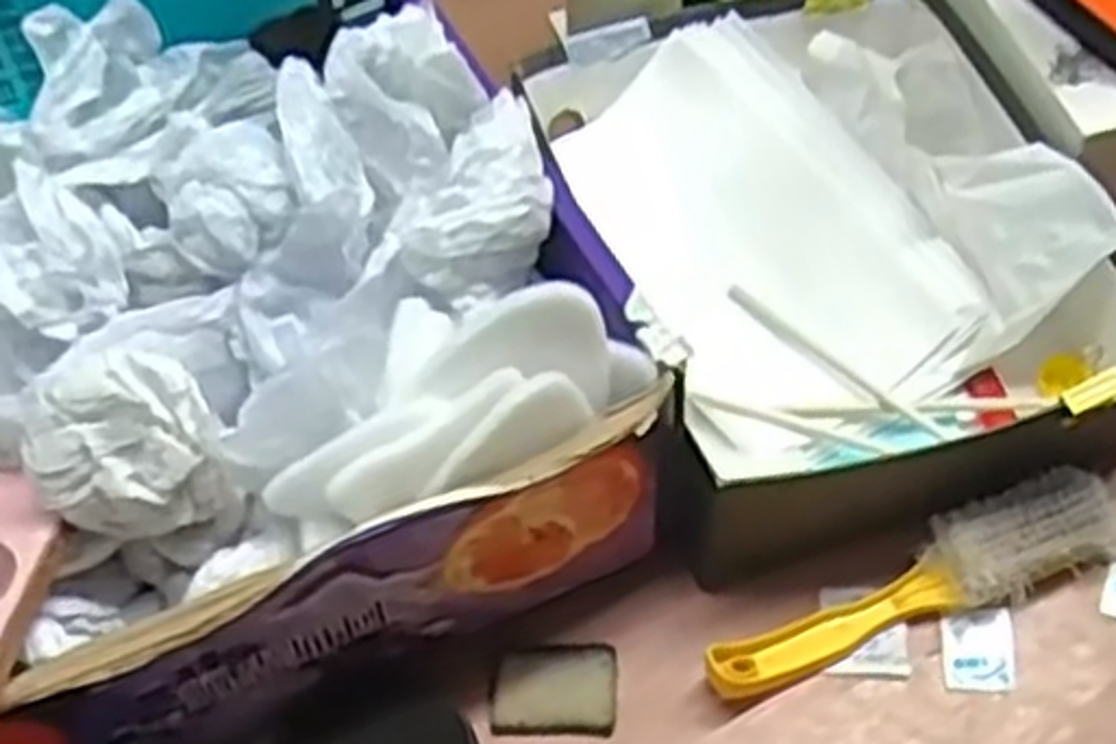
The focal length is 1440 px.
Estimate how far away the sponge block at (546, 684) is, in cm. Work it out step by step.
Edge pixels: (490, 692), (618, 691)
Actual size ≈ 6.1 cm
Size in pixels = sqrt((618 - 490)^2 + (692 - 691)^2) = 128 px
Distance = focal length * actual size / size in pixels = 1440 * 6.1 / 128 = 68.6 cm
